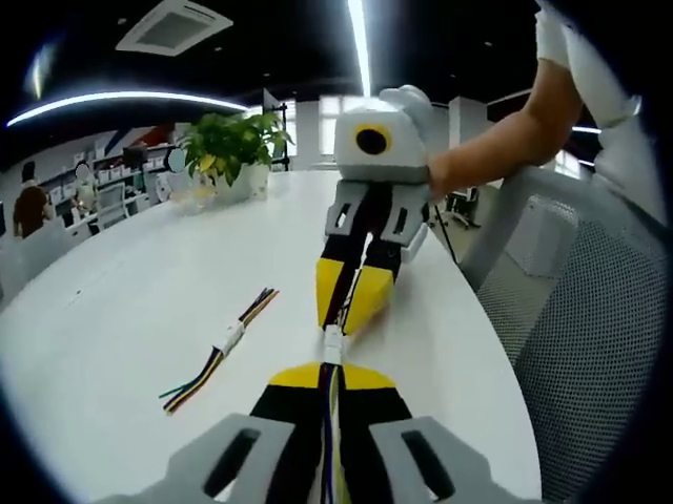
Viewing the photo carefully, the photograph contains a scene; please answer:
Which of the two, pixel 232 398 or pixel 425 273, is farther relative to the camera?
pixel 425 273

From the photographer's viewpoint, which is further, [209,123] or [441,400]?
[209,123]

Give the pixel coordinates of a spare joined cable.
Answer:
(219, 356)

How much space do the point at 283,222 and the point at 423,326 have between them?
0.348 m

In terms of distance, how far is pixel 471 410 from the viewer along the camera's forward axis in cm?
10.0

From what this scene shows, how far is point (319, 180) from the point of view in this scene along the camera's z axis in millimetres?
1099

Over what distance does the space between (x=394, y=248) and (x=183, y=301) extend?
22.2 cm

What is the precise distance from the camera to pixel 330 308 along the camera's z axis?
0.147 meters

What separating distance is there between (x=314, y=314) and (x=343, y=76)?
208.72 inches

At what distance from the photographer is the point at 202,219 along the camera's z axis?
495 millimetres

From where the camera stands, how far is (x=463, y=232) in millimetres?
2773

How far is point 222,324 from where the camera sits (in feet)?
0.582

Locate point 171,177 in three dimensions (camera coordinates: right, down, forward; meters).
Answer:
(-1.090, -0.573, 1.131)

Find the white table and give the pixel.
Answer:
(125, 294)

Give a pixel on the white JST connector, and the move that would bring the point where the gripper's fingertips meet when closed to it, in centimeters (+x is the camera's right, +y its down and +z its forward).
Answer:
(332,344), offset (0.3, 0.1, 0.7)

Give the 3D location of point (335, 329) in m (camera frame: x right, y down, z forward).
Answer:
(0.002, 0.044, 0.140)

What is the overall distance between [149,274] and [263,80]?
524.2cm

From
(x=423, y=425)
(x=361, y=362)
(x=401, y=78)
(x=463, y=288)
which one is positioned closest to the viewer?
(x=423, y=425)

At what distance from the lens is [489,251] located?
0.235 metres

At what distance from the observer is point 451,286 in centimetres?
23.2
